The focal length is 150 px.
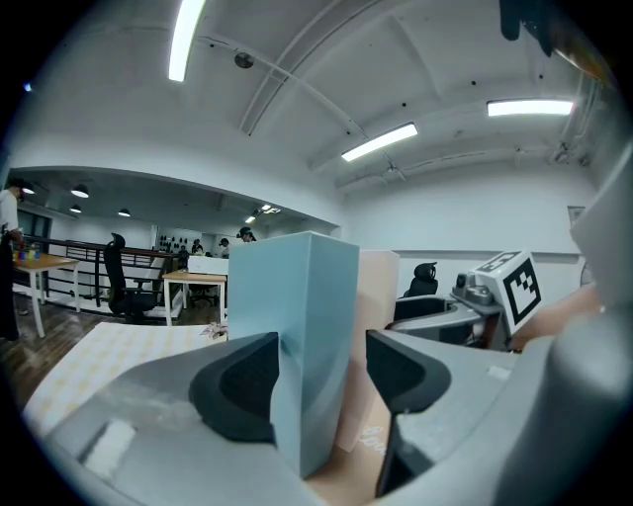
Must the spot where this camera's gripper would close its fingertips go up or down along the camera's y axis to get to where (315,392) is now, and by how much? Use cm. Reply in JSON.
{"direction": "down", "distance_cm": 5.3}

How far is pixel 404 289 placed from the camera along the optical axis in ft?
8.935

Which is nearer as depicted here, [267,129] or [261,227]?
[267,129]

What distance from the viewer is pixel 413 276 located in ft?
8.582

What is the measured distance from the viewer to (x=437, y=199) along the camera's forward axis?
7.444 feet

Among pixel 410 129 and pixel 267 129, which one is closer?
pixel 410 129

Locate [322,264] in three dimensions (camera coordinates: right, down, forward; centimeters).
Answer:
(0.0, 0.4, 9.8)

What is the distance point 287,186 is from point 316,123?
129.3 cm

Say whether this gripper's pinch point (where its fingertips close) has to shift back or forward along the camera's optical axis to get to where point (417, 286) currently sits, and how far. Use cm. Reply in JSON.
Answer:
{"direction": "forward", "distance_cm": 117.9}

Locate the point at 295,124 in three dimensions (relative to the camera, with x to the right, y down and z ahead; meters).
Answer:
(-0.474, -2.348, 2.070)

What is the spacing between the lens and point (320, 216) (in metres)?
3.360

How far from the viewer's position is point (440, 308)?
0.551 feet

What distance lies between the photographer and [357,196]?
3599mm

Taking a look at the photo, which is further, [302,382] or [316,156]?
[316,156]

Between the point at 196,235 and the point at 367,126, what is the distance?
684.3cm

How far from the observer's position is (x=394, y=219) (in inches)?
114.25

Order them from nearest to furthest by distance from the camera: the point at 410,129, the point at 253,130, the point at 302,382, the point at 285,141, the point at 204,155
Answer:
the point at 302,382 → the point at 410,129 → the point at 204,155 → the point at 253,130 → the point at 285,141

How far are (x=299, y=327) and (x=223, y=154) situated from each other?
3.043m

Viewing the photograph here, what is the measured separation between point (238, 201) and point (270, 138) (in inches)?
127.28

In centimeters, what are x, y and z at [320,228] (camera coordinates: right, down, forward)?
(-4.5, -91.4, 455.8)

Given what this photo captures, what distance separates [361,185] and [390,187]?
74.0 centimetres

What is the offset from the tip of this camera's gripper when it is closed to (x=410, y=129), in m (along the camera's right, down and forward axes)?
(1.086, -1.647, 1.239)

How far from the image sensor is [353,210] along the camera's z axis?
3.667 m

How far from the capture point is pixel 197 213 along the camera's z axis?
4486 millimetres

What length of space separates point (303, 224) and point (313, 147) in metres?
2.843

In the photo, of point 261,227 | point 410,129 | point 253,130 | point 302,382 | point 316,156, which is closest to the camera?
point 302,382

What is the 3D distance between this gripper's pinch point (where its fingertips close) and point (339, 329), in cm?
0.7
